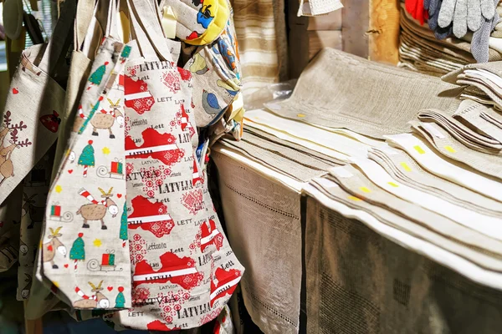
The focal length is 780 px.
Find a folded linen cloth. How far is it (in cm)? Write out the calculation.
Pixel: (362, 95)
Endpoints: (267, 103), (458, 100)
Apparent span = √((458 - 267)² + (103 - 100)²) = 191 px
Real span ≈ 41.7 cm
Depth = focal length × real span / apparent span = 780 × 41.7 / 191 = 170.3 cm
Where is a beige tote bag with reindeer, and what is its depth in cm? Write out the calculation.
Pixel: (91, 196)
Endpoints: (84, 306), (114, 1)
Apparent span = √((114 - 84)² + (306 - 1)²) = 306 px
Real span ≈ 50.2 cm
Depth = focal length × real span / apparent span = 780 × 50.2 / 306 = 128.0 cm
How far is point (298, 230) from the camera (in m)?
1.375
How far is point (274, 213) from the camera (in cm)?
143.1
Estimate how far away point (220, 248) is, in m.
1.493
